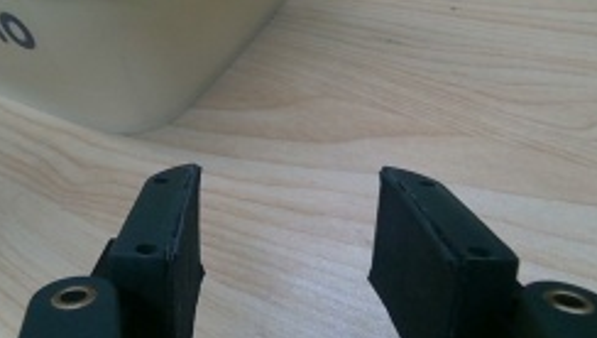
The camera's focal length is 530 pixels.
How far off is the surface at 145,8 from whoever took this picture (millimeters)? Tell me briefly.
166 mm or so.
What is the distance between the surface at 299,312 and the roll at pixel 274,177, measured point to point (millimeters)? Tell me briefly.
I can't spot any roll.
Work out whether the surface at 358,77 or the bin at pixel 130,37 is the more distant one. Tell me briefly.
The farther one is the surface at 358,77.
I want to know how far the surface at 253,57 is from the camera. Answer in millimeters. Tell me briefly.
Somewhere near 228 mm.
